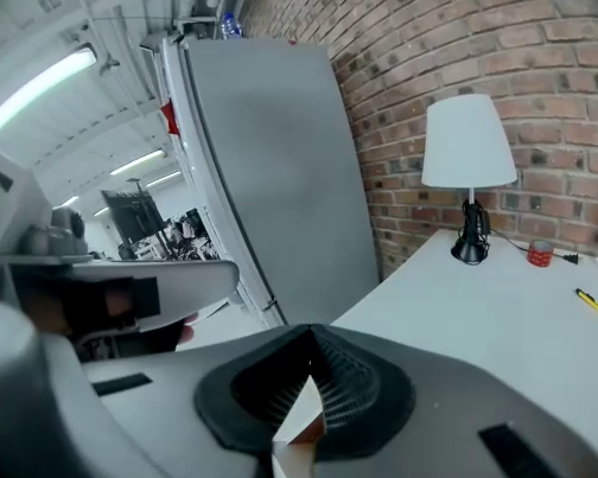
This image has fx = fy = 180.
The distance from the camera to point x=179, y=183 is 177.9 inches.
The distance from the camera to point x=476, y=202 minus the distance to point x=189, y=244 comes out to -152.6 inches.
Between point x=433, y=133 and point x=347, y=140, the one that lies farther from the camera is point x=347, y=140.
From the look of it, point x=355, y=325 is 12.3 inches from the camera.
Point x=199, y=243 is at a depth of 168.1 inches.
